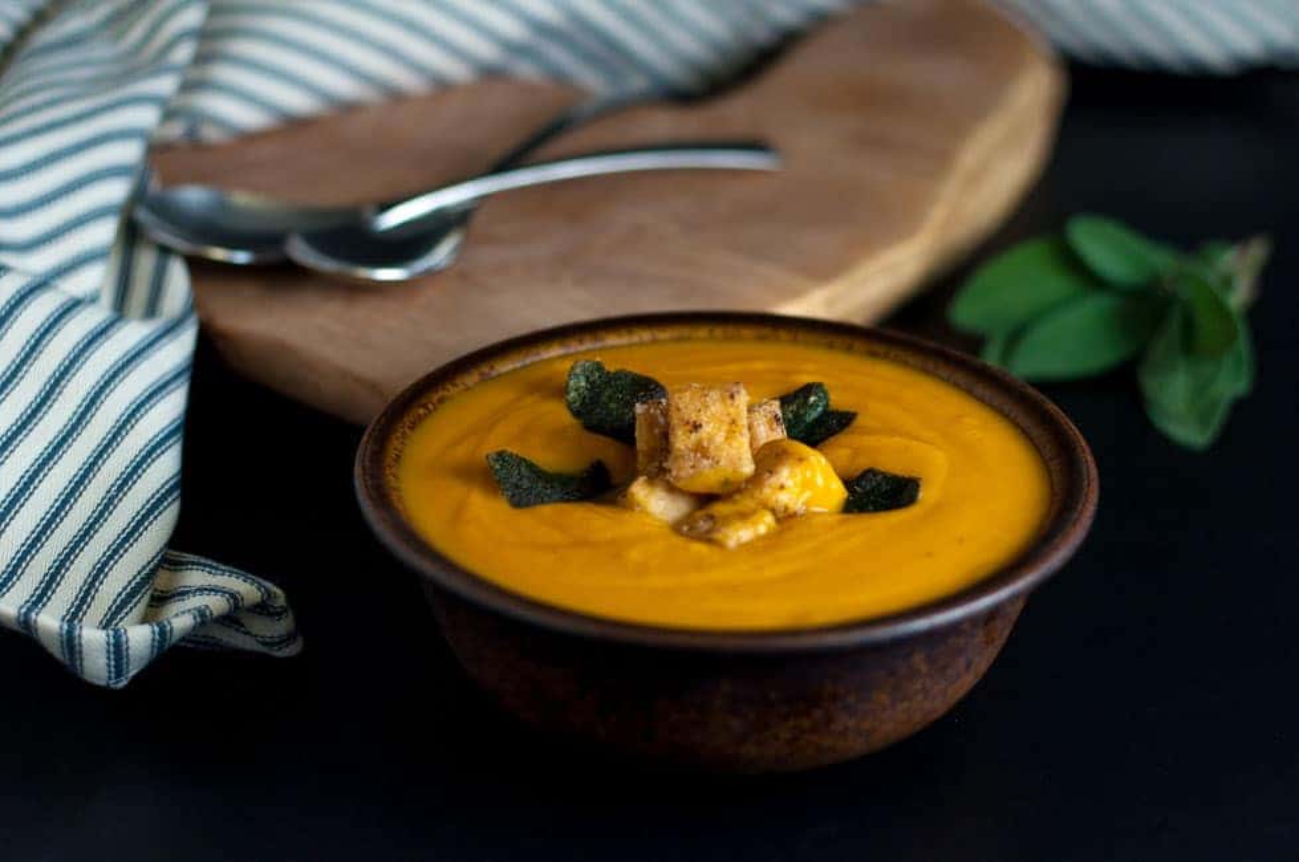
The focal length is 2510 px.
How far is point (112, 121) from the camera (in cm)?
68.2
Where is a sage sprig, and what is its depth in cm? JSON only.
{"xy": [1123, 318], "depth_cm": 70.7}
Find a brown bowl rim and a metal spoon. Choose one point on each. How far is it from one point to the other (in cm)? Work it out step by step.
Brown bowl rim: at (742, 641), depth ≈ 45.8 cm
Metal spoon: at (276, 220), depth ≈ 71.2 cm
Difference across the image ≈ 15.7 cm
Depth difference = 71.2 - 45.8 = 25.4 cm
Straight-line distance = √(difference across the image² + depth difference²) = √(15.7² + 25.4²) = 29.9 cm
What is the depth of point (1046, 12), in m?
0.95
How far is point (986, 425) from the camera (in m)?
0.55
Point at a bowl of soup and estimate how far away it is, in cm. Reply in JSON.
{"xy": [711, 598], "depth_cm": 47.9}
